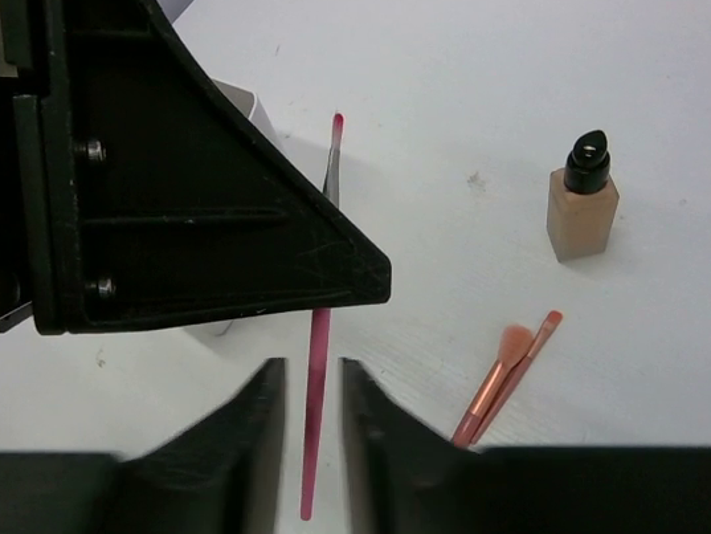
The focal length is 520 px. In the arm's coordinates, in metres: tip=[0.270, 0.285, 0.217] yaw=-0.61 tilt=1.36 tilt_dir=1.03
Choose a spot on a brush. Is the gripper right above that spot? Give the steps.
Brush: at (515, 343)
Where the gripper would land: (425, 482)
Error right in the image ≈ 0.069 m
Error up in the image ≈ 0.081 m
Image right, in the arm's axes = (cos(yaw), sin(yaw)) = (cos(-0.61), sin(-0.61)) = (0.820, -0.573)
Image up, in the arm's axes = (-sin(yaw), cos(yaw)) = (0.573, 0.820)
Move = error right × image right + error up × image up = 0.069 × (0.820, -0.573) + 0.081 × (0.573, 0.820) = (0.103, 0.027) m
Target = tip + move = (0.270, 0.285) + (0.103, 0.027) = (0.373, 0.312) m
Length of the move = √(0.103² + 0.027²) = 0.106 m
Lined up (within 0.02 m)? 0.106 ≥ 0.02, so no
